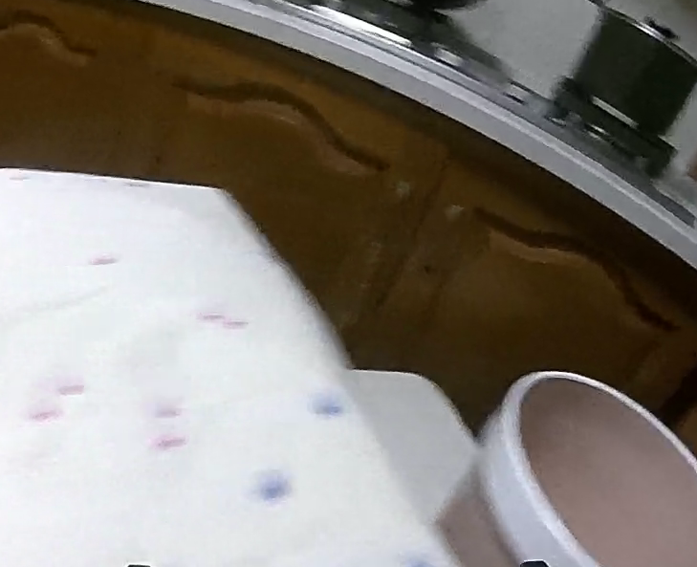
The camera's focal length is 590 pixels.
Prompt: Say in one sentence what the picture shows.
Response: The picture shows a tilted, slightly blurry view of a kitchen with wooden cabinets, a spotted white surface, an open pale container and a dark pot on the counter.

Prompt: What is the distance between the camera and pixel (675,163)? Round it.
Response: ~45 in.

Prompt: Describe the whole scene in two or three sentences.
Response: A white surface with small pink and blue marks fills the lower left, and a pale, open container with a white rim is at the lower right. Behind them are brown wooden cabinets under a light-edged counter. A dark pot sits on what looks like a stove at the upper right.

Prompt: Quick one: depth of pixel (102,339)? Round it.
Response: ~11 in.

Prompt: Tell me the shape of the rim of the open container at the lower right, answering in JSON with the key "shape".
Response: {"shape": "round"}

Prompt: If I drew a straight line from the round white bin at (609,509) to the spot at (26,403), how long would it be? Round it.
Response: ~17 in.

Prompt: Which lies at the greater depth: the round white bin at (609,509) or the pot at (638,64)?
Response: The pot.

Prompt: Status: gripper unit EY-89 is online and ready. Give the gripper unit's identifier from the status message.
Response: EY-89

